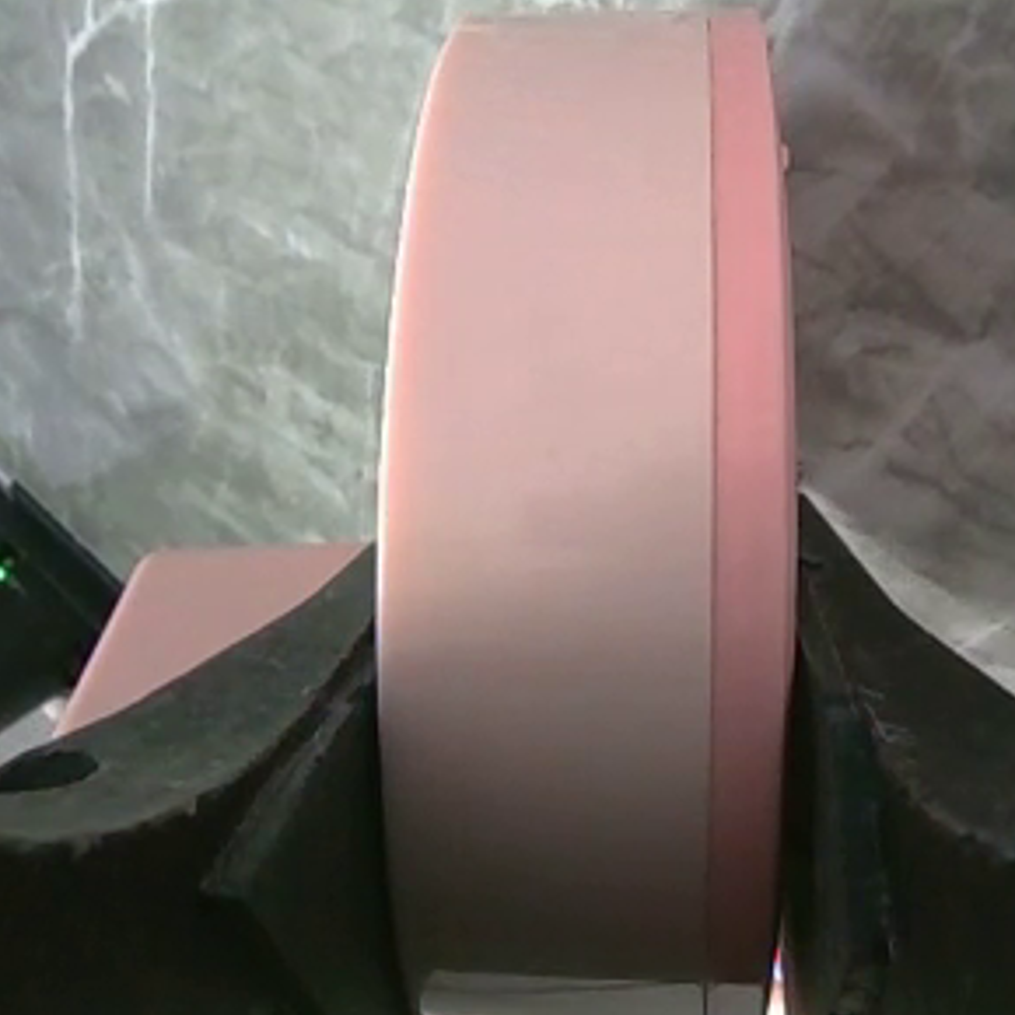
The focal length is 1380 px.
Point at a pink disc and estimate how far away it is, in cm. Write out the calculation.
Location: (572, 491)
Edges: (379, 539), (796, 539)
Size in pixels = 796 - 379 = 417 px
True size ≈ 2.8 cm
Depth = focal length × true size / size in pixels = 1380 × 2.8 / 417 = 9.3 cm
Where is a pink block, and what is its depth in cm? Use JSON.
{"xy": [201, 617], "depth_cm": 15.7}
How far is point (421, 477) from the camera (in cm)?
9.1
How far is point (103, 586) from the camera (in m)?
0.47
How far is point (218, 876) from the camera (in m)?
0.07
